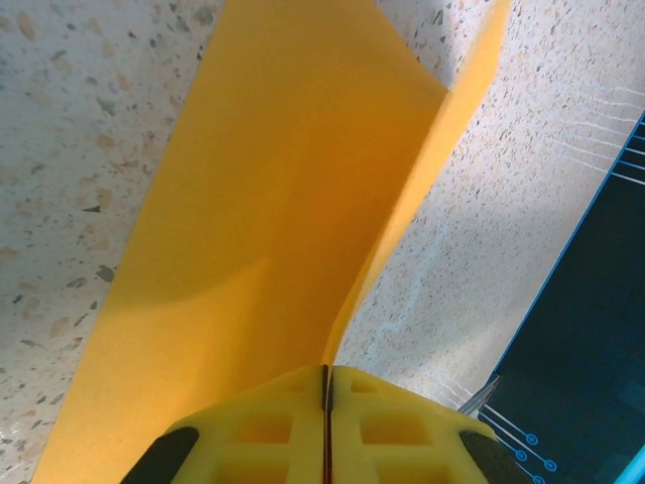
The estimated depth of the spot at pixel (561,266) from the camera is 0.602 m.
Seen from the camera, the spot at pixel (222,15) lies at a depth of 0.079 m.
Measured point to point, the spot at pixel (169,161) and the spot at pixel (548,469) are 0.760 m apart.
